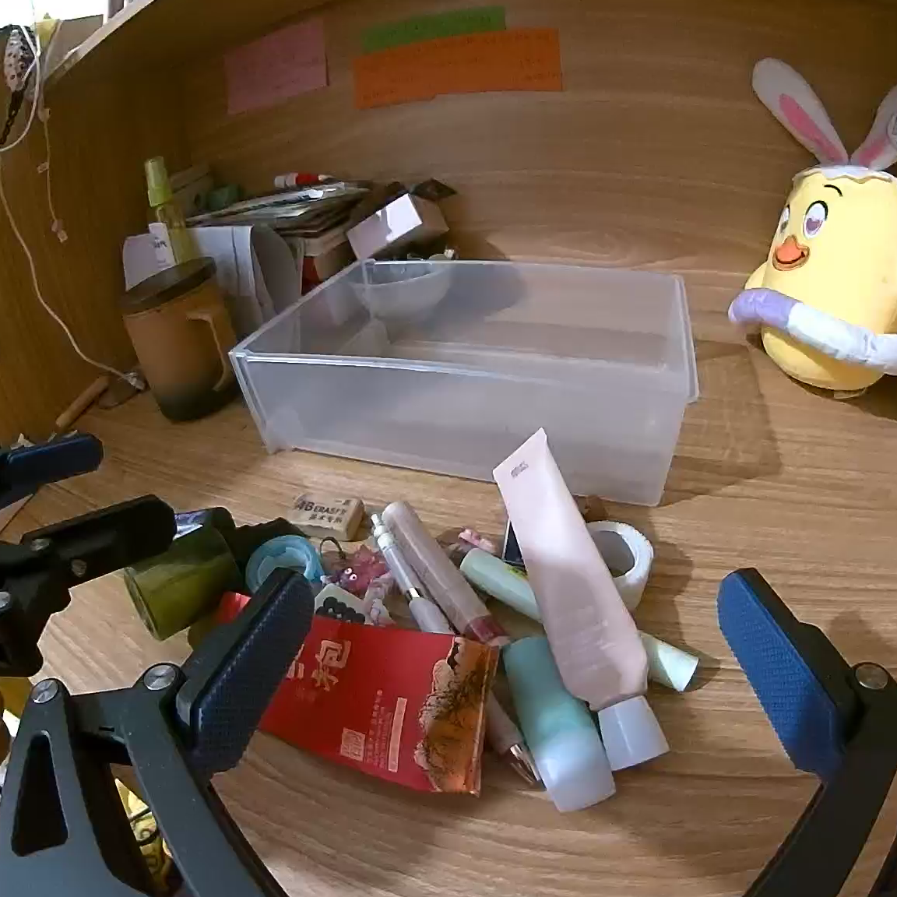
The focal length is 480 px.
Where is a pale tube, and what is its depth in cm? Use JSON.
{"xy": [598, 651], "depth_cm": 16.1}
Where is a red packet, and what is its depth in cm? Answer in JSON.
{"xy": [390, 704], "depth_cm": 13.8}
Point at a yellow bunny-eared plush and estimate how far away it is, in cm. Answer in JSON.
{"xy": [849, 254], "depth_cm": 24.3}
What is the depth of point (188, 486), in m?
0.27
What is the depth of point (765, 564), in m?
0.21
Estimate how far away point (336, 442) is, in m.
0.28
